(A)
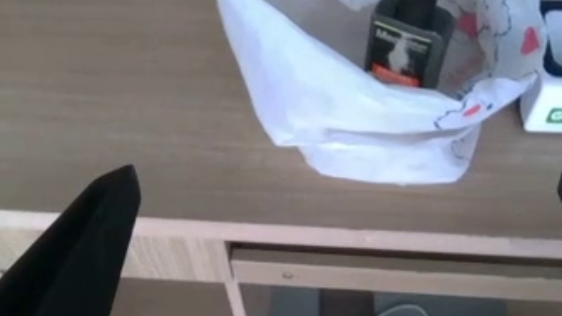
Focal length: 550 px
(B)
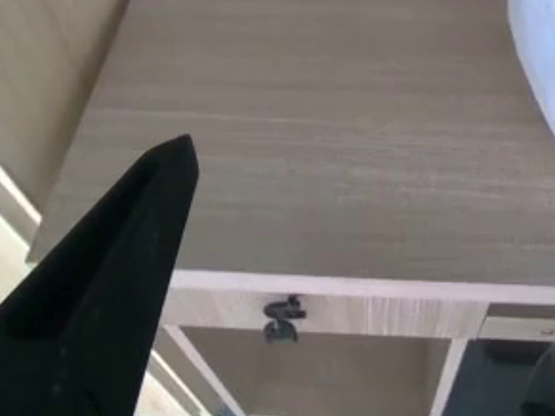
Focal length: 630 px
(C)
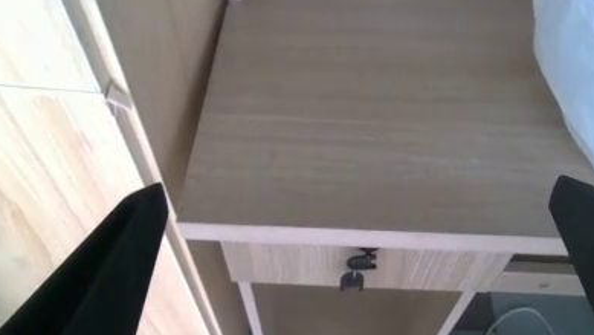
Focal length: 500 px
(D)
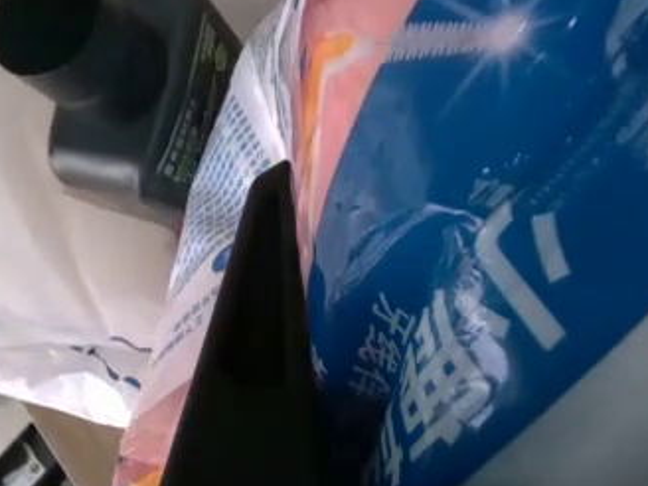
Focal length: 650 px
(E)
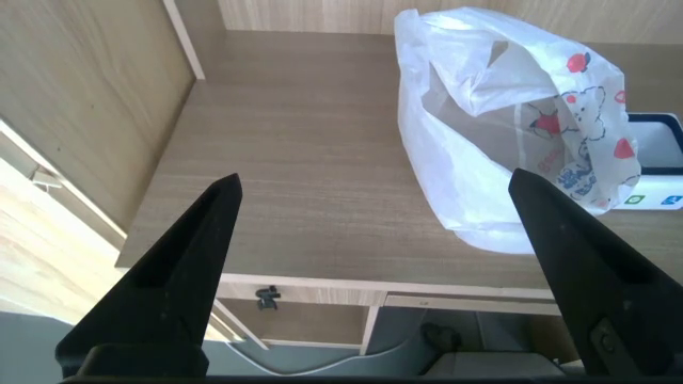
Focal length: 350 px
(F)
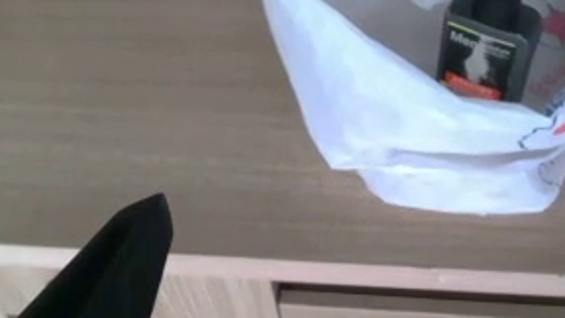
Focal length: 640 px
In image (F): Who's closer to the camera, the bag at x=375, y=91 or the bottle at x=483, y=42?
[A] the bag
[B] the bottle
[A] the bag

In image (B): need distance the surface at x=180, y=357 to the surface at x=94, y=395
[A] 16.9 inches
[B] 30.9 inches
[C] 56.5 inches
[B] 30.9 inches

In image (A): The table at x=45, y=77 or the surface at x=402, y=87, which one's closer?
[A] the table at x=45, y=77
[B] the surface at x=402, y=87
[B] the surface at x=402, y=87

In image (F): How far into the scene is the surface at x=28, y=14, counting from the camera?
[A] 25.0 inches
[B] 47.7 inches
[A] 25.0 inches

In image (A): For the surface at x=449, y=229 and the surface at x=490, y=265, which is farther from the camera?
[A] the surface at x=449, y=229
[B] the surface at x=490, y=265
[B] the surface at x=490, y=265

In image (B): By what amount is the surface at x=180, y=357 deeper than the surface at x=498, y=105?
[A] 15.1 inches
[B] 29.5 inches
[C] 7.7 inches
[A] 15.1 inches

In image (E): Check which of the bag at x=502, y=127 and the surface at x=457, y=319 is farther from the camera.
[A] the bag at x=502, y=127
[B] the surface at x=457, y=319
[B] the surface at x=457, y=319

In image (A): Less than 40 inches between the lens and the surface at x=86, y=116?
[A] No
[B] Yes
[B] Yes

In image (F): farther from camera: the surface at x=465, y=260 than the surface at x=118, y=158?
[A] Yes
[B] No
[B] No

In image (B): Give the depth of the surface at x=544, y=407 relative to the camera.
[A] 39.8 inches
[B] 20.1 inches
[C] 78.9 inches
[A] 39.8 inches

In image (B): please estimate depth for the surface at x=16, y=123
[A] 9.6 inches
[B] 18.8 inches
[B] 18.8 inches

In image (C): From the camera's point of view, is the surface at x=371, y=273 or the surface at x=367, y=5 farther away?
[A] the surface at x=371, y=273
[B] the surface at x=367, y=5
[B] the surface at x=367, y=5

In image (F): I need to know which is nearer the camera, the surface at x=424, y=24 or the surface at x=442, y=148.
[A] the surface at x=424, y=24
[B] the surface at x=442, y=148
[B] the surface at x=442, y=148

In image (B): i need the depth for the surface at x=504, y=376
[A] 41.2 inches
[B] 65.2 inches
[A] 41.2 inches

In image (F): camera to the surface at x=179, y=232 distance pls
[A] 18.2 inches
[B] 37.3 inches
[A] 18.2 inches

